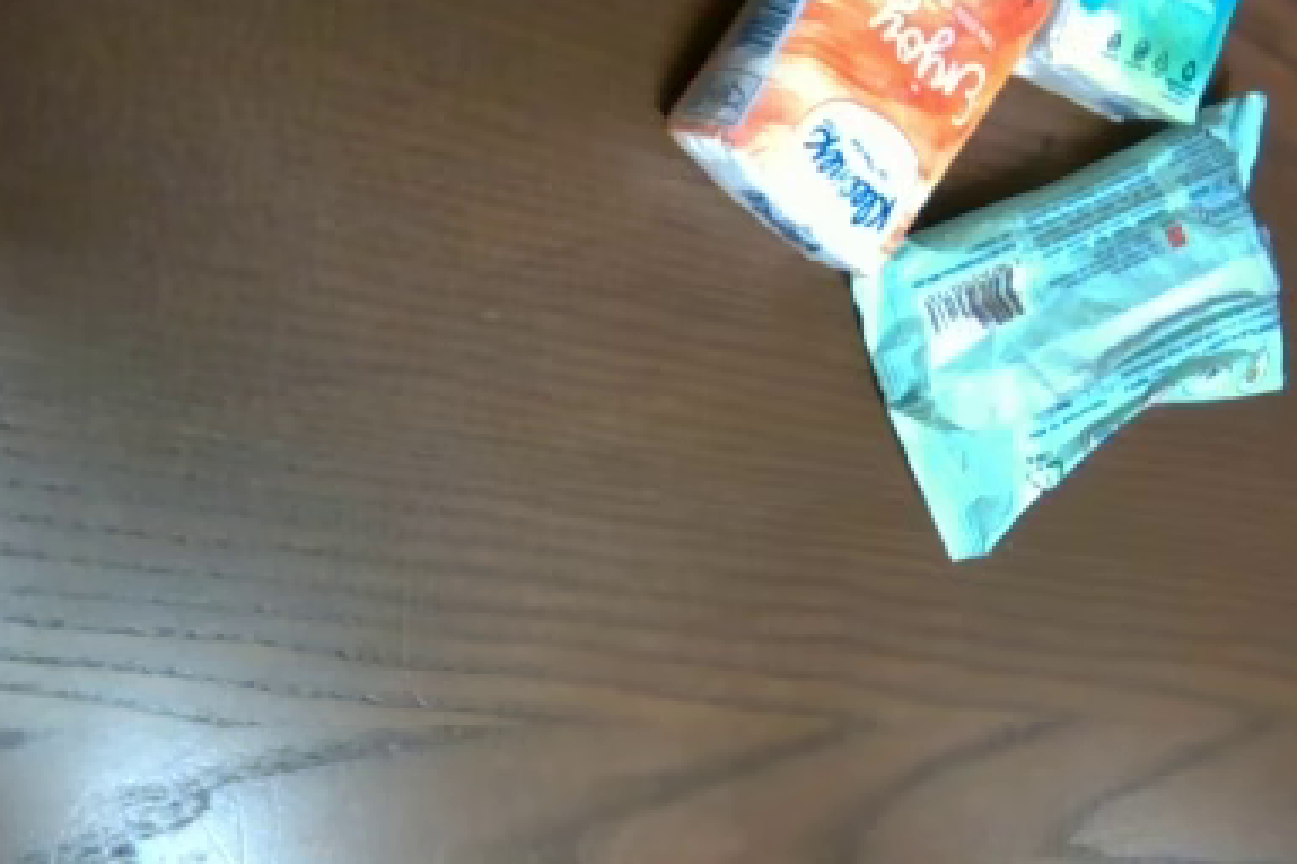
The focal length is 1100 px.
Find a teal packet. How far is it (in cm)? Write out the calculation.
Pixel: (1075, 306)
Opposite edges: (890, 417), (1271, 258)
Span in pixels = √((1271 - 890)² + (417 - 258)²) = 413 px
Actual span ≈ 10.2 cm
Distance = focal length × actual span / span in pixels = 1100 × 10.2 / 413 = 27.2 cm
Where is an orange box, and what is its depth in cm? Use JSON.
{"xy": [848, 83], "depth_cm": 21.8}
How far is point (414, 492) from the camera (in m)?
0.244
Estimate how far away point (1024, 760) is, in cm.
35.5
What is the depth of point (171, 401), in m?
0.218
